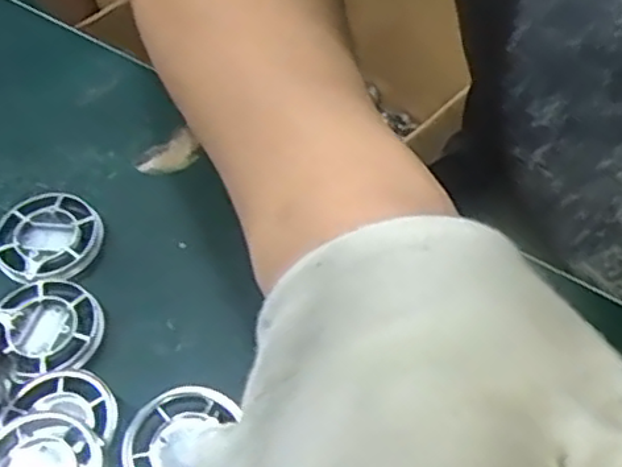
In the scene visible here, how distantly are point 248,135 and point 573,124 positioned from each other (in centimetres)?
13.0

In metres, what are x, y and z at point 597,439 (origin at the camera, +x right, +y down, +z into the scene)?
(0.052, 0.037, 0.143)

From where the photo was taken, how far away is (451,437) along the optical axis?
128 millimetres

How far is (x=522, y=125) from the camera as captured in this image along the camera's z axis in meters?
0.313

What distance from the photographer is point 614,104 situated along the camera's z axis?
0.299 m

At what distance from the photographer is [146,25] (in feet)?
1.018

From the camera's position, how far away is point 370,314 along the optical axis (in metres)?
0.155

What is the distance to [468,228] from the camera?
0.181 meters

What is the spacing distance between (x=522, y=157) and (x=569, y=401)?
7.82 inches

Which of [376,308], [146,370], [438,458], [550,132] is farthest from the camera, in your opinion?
[550,132]

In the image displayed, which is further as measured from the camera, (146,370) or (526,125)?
(526,125)

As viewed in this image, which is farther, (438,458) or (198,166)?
(198,166)

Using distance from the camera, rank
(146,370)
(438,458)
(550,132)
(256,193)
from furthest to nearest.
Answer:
1. (256,193)
2. (550,132)
3. (146,370)
4. (438,458)

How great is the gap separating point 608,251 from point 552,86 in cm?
8.4

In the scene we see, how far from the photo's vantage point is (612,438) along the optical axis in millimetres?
144

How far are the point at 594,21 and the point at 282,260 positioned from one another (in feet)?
0.519

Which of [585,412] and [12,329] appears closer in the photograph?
[585,412]

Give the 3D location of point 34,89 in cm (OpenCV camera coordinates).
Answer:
(-12.4, -6.5, 35.8)

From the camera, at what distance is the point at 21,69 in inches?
14.42

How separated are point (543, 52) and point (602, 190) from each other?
66mm

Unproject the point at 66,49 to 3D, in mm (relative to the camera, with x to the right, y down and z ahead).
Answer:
(-115, -87, 375)

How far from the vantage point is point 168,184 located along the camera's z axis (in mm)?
325

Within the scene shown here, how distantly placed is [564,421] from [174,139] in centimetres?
22.9
